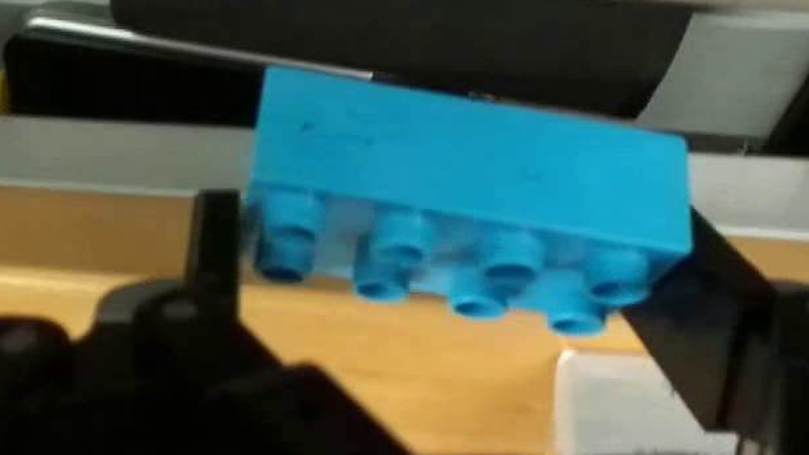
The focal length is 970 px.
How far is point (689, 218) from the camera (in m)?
0.15
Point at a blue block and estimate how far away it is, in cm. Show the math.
Position in the image: (500, 206)
Opposite edges: (252, 170), (690, 245)
Span in the image = √((690 - 252)² + (245 - 170)²) = 444 px
Physical span ≈ 6.6 cm
Distance = focal length × physical span / span in the image = 970 × 6.6 / 444 = 14.4 cm
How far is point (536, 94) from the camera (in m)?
0.35
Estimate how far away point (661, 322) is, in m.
0.15
